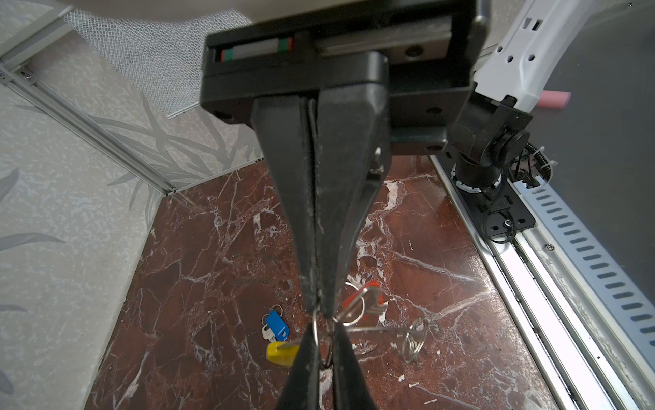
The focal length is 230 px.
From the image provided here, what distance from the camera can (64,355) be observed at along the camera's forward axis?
43.2cm

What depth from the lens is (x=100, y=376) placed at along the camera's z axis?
433mm

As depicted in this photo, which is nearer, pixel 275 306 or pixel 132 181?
pixel 275 306

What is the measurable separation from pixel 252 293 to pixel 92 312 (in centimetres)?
37.6

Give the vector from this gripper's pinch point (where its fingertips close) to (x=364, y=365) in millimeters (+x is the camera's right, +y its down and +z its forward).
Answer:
(51, 150, 212)

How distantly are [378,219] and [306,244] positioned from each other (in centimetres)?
34.0

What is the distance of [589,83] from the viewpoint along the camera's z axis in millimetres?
405

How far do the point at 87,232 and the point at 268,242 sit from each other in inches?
16.91

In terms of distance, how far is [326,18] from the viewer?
0.07 metres

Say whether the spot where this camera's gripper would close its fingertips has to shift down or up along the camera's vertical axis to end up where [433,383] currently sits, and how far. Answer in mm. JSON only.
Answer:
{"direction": "down", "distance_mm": 150}

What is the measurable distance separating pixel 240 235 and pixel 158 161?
0.39 m

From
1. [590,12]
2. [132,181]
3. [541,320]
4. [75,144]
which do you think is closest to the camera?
[590,12]

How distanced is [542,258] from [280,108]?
1.260 feet

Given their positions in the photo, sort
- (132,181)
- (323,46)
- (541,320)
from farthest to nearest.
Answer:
(132,181) → (541,320) → (323,46)

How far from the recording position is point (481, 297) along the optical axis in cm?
30.2

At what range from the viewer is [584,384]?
0.24 m

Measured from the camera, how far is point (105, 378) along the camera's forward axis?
426 mm

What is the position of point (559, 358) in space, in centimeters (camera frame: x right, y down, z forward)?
(25.6, 15.8, 25.1)

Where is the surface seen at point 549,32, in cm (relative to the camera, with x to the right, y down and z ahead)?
(21.8, -15.6, 22.4)

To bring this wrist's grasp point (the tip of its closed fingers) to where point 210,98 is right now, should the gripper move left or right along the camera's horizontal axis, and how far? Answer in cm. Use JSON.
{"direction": "left", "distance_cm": 4.2}

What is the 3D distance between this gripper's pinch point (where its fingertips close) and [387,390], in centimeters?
26.4

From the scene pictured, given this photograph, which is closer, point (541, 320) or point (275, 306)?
point (541, 320)

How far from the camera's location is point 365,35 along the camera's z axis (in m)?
0.07

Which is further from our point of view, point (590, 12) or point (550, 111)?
point (550, 111)

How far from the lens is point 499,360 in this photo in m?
0.27

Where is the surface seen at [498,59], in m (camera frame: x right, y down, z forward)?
(0.193, -0.151, 0.257)

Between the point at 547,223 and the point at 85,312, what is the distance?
2.771 feet
